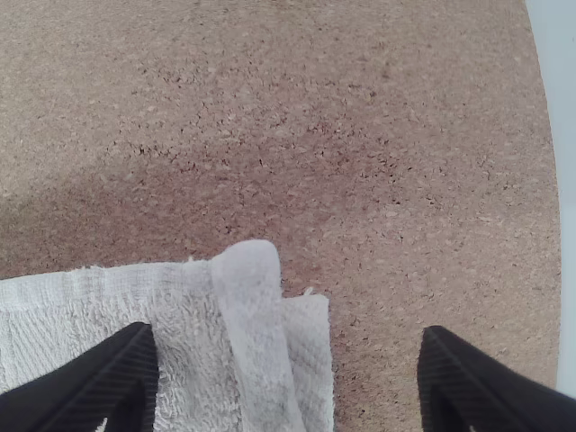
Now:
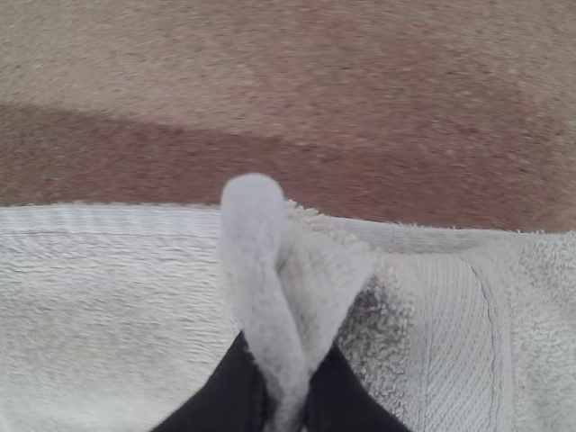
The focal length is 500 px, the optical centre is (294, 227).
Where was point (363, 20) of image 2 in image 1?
[51, 68]
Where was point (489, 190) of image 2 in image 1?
[173, 209]
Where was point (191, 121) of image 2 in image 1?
out of view
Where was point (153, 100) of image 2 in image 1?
out of view
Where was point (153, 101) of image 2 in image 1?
out of view
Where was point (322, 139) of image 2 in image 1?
[16, 188]
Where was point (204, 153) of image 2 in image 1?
out of view
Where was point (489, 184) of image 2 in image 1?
[173, 203]
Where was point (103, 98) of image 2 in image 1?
out of view
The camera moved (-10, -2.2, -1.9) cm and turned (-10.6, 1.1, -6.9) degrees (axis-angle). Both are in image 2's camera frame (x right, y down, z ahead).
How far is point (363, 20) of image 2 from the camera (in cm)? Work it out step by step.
Same point in image 1: (51, 68)
Lens distortion: too large to triangulate
Estimated depth ≈ 14.8 cm
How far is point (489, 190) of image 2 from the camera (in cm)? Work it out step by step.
Same point in image 1: (173, 209)
Lens distortion: too large to triangulate
Estimated depth ≈ 15.5 cm
